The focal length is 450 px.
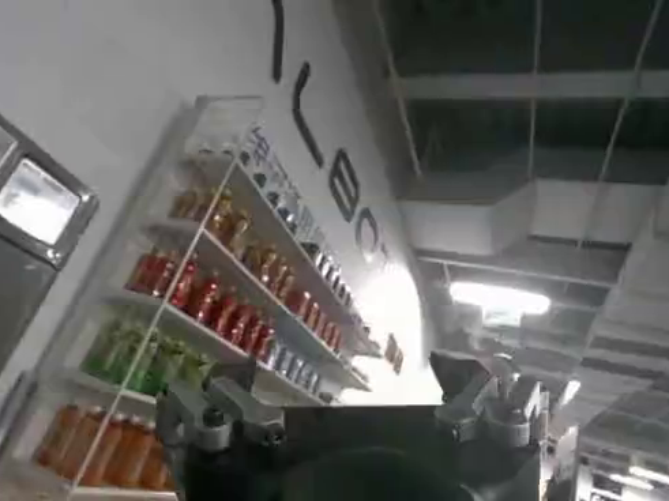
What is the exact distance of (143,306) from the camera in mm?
1672

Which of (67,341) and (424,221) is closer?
(67,341)

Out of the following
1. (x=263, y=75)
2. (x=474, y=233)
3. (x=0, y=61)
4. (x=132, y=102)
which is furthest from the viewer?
(x=474, y=233)

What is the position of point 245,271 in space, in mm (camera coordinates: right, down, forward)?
(-396, 94, 2005)

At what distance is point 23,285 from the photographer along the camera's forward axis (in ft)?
2.112

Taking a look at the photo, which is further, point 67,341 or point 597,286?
point 597,286

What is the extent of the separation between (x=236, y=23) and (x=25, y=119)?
1202mm

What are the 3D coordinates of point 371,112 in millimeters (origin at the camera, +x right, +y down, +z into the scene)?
(327, -1236, 4073)

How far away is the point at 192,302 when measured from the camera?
6.223 ft

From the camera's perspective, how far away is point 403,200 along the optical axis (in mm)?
5119

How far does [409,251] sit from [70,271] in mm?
4705

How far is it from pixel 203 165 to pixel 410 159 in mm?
3757

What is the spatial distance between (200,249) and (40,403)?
78.9 centimetres

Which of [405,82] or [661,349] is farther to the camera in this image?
[661,349]

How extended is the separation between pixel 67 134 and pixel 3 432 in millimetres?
1038

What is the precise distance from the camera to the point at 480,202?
471.0 cm

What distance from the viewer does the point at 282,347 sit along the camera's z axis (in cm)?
291.5

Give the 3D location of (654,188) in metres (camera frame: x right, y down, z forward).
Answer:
(2.896, -0.560, 4.107)

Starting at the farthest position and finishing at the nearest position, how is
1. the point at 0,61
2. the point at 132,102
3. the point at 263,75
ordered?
the point at 263,75 → the point at 132,102 → the point at 0,61

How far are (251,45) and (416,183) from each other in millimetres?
3094

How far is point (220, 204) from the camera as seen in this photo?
190.6 centimetres

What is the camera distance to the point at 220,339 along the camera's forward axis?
1.967 meters

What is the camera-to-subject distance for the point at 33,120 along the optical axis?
1.415 m
